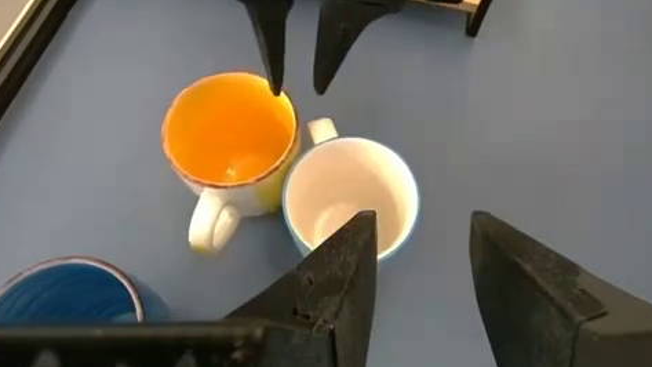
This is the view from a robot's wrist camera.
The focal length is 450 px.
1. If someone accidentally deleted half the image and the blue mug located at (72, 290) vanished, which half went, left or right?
Left.
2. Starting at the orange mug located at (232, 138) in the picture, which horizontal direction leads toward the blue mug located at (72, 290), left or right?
Left.
